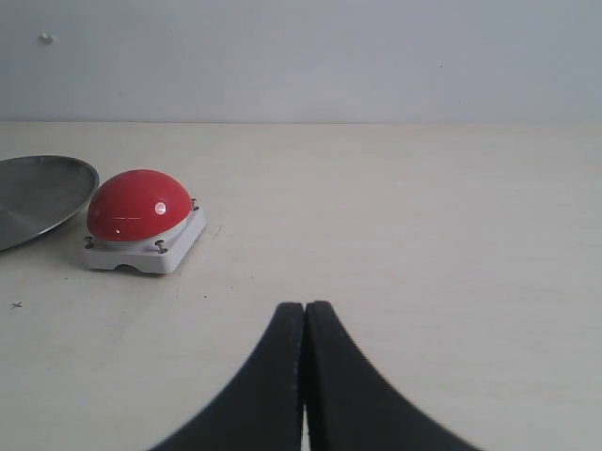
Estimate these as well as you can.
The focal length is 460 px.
<question>Compute the depth of the red button in camera coordinates. Round it.</question>
<answer>40 centimeters.</answer>
<question>how wide would u say the red button is
Round it.</question>
<answer>9 centimeters.</answer>
<question>i need the depth for the silver plate
Round it.</question>
<answer>55 centimeters.</answer>
